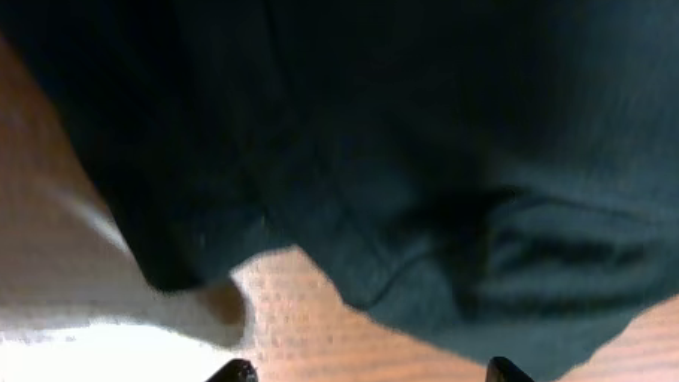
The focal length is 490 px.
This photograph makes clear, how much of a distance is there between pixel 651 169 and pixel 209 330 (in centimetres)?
9.5

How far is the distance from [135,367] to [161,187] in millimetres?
44

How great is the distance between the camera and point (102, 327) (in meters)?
0.086

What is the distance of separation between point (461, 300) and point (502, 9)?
56 mm

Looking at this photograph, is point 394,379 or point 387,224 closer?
point 387,224

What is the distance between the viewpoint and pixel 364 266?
0.086 meters

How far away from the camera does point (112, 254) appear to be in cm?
8.0

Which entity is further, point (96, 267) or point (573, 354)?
point (573, 354)

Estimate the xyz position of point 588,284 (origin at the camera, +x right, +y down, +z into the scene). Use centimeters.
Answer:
(5.7, 2.1, 10.6)

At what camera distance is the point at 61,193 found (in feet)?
0.236

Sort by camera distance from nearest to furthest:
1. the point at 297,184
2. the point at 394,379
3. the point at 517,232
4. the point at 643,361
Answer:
1. the point at 297,184
2. the point at 517,232
3. the point at 394,379
4. the point at 643,361

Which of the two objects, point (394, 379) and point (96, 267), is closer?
point (96, 267)

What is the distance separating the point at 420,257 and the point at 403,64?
3.7cm

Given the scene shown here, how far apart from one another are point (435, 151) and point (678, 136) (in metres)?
0.056

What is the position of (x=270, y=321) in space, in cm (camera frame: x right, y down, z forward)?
(-1.4, 2.7, 10.1)

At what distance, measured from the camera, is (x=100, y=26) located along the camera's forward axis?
0.061 metres

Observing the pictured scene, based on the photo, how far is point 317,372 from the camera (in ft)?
0.381

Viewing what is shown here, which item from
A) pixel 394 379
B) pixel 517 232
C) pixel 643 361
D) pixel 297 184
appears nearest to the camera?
pixel 297 184

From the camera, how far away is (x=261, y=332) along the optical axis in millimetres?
102

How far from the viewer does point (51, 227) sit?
7.4cm

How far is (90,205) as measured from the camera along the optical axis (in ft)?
0.244

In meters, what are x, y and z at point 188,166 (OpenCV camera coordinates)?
(-0.021, -0.003, 0.071)
